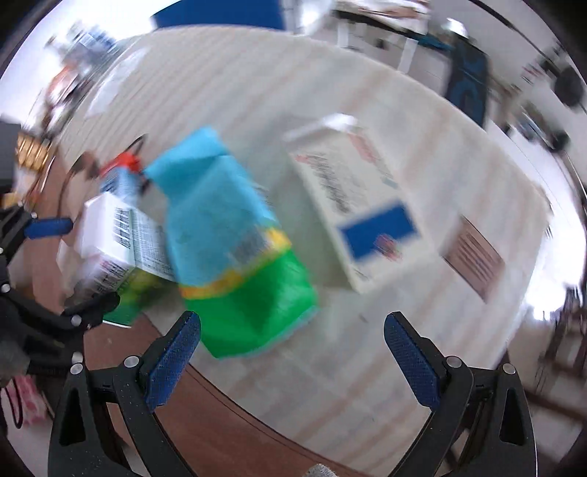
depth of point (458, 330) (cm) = 18
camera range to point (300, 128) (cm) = 22
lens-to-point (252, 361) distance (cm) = 20
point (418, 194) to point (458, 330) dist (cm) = 15
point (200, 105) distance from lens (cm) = 25
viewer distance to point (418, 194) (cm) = 20
